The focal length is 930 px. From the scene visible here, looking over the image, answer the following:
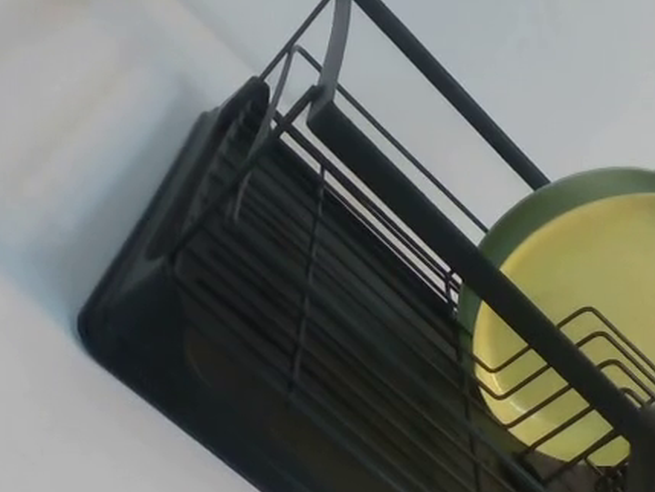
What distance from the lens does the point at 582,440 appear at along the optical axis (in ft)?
1.720

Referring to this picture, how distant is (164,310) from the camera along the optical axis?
0.348 metres

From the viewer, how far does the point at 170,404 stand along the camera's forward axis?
0.349m

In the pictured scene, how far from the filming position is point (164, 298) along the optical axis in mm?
349

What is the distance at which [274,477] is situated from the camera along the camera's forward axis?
35.3cm

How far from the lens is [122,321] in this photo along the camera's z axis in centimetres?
34.7

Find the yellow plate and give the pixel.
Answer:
[635, 298]

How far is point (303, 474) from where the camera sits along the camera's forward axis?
353 millimetres
